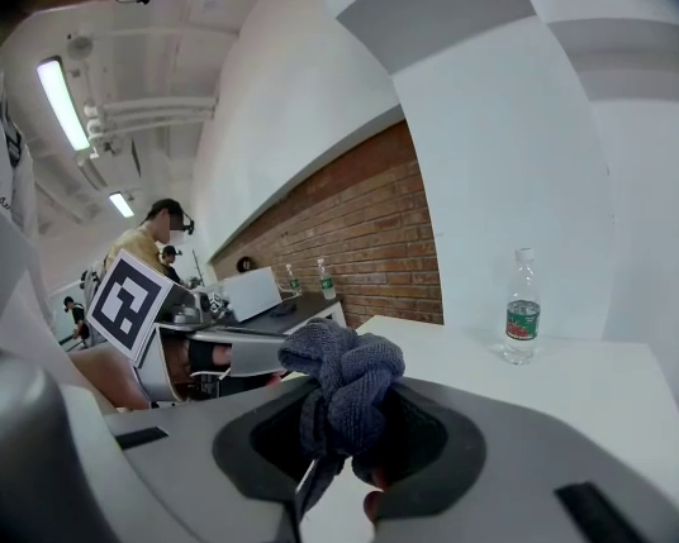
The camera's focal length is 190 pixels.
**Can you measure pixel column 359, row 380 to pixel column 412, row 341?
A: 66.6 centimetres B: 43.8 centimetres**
B

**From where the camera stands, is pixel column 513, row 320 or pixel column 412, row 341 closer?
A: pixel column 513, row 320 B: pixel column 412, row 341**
A

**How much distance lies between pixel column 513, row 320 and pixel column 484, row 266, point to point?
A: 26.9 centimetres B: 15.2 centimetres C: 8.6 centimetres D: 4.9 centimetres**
B

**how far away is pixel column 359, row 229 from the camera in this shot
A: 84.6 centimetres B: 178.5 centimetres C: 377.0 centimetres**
A

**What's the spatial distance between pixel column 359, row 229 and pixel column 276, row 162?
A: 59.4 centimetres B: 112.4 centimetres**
A

